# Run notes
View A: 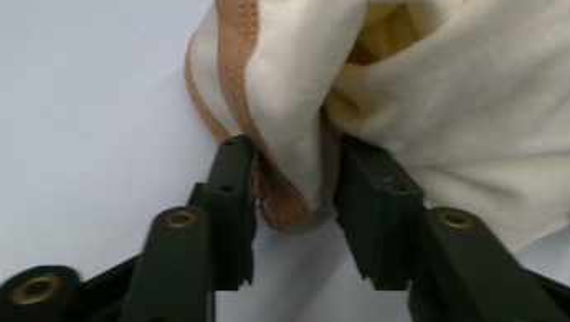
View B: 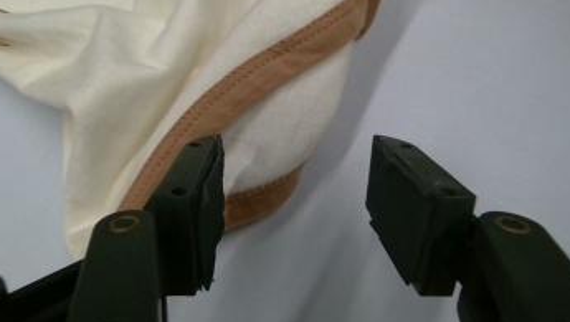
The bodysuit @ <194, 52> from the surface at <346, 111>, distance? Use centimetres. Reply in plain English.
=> approx 6.0 centimetres
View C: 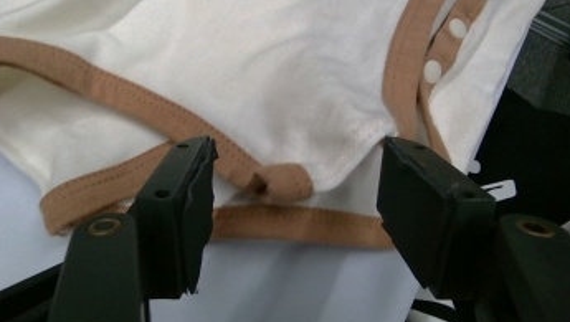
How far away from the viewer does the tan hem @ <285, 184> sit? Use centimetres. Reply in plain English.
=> 10.6 centimetres.
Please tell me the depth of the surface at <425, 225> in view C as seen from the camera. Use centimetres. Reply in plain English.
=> 7.7 centimetres or so.
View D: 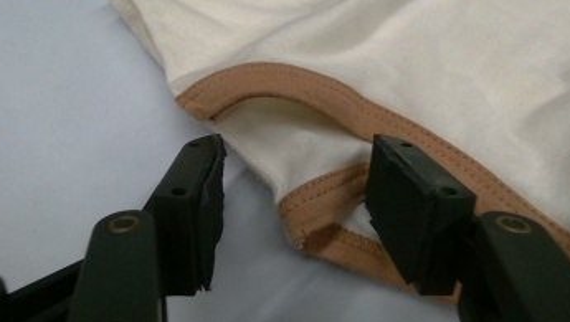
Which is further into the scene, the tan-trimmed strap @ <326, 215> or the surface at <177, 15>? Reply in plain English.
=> The surface at <177, 15> sits farther back.
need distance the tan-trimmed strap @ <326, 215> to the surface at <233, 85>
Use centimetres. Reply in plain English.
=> That's roughly 4.3 centimetres.
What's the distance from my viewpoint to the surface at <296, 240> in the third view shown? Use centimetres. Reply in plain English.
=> Somewhere near 12.1 centimetres.
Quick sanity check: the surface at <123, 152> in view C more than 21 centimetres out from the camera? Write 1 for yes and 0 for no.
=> 0
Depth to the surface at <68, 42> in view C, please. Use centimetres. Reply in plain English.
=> 12.0 centimetres or so.
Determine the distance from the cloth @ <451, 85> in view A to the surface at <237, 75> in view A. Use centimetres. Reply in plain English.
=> About 4.6 centimetres apart.
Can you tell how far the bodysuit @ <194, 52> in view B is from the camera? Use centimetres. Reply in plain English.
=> The camera is 12.5 centimetres from the bodysuit @ <194, 52> in view B.
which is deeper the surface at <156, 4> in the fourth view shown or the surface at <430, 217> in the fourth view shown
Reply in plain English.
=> The surface at <156, 4> in the fourth view shown, it's more distant.
